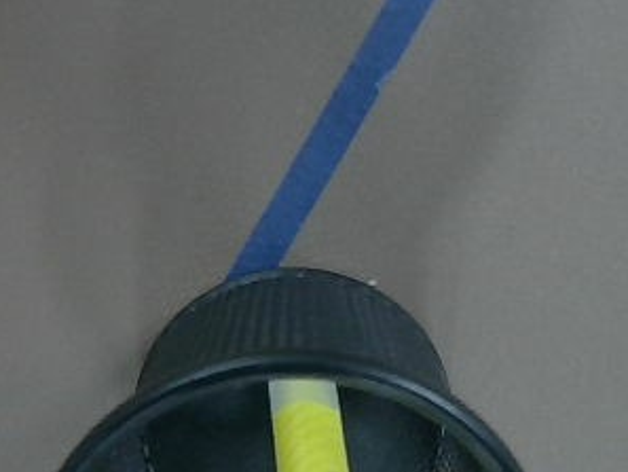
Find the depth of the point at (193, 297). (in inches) 9.9 inches
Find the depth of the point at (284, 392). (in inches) 8.5 inches
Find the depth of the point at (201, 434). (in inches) 9.9 inches
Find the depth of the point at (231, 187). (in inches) 9.8 inches
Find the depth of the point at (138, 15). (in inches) 9.6 inches
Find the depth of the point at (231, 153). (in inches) 9.7 inches
